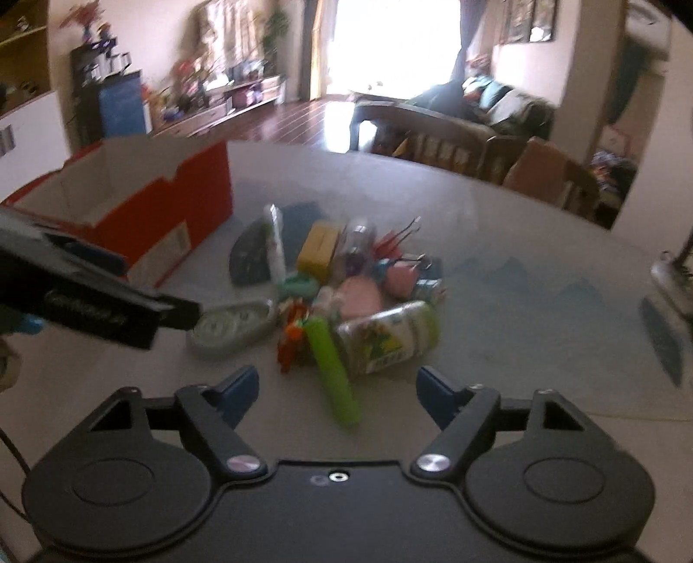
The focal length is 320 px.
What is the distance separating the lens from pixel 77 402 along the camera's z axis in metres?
0.196

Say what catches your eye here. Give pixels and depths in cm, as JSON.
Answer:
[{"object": "jar", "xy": [390, 338], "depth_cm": 23.5}]

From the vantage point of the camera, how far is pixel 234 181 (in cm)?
49.7

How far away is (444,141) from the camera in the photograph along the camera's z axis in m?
0.861

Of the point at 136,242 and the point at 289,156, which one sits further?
the point at 289,156

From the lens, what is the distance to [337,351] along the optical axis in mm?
239

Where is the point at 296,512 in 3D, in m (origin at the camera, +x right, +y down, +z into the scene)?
(-0.007, 0.035, 0.042)

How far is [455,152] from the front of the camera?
863mm

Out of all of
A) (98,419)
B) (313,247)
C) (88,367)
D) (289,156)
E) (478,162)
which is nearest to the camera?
(98,419)

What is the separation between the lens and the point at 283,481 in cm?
5.0

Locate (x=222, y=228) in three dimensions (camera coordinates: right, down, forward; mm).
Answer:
(-157, -86, 393)

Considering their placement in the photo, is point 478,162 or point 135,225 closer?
point 135,225

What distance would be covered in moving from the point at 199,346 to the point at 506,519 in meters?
0.266

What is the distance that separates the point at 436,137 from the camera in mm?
869

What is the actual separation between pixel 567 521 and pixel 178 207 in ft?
1.185

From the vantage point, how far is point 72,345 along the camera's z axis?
234 mm

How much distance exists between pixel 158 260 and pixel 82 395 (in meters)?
0.158

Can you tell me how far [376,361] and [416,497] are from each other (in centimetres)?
19.0
